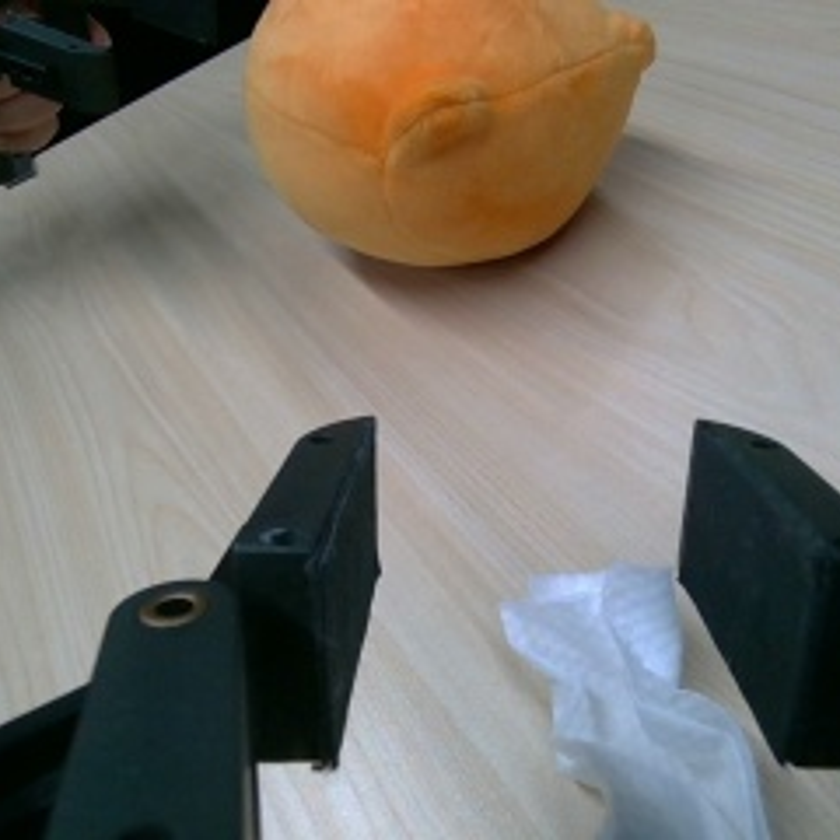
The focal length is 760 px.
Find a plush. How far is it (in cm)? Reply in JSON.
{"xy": [439, 106], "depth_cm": 21.8}
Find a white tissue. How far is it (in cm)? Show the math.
Position in the image: (652, 743)
Opposite edges: (554, 744), (687, 691)
Size in the image = √((687 − 554)² + (744 − 691)²) = 143 px
Physical size ≈ 2.9 cm
Depth = focal length × physical size / size in the image = 760 × 2.9 / 143 = 15.4 cm
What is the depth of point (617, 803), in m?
0.142
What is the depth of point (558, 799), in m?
0.161
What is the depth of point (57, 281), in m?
0.390
